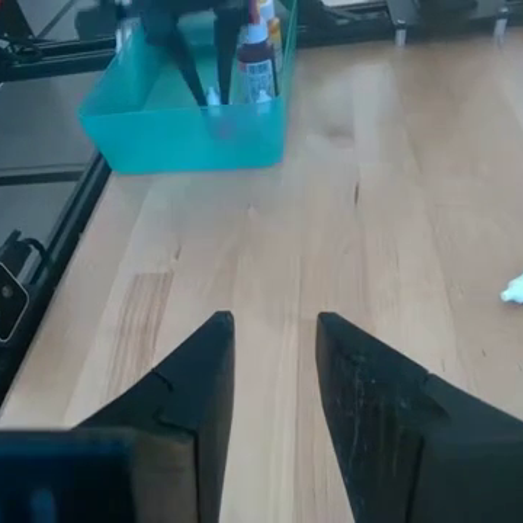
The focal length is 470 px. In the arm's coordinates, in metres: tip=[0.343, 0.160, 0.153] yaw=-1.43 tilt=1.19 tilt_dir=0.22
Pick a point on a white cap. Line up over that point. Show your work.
White cap: pixel (257, 29)
Where the gripper would land: below the image
Offset right in the image ≈ 0.000 m
Offset up in the image ≈ 0.375 m
Image right, in the arm's axes = (cos(yaw), sin(yaw)) = (cos(-1.43), sin(-1.43)) = (0.140, -0.990)
Image up, in the arm's axes = (-sin(yaw), cos(yaw)) = (0.990, 0.140)
Move = offset right * image right + offset up * image up = 0.000 * (0.140, -0.990) + 0.375 * (0.990, 0.140) = (0.371, 0.053) m
New position = tip + move = (0.343, 0.160) + (0.371, 0.053) = (0.714, 0.213) m
Length of the move = sqrt(0.371^2 + 0.053^2) = 0.375 m
Lined up before moving (within 0.02 m)? 0.375 >= 0.02, so no
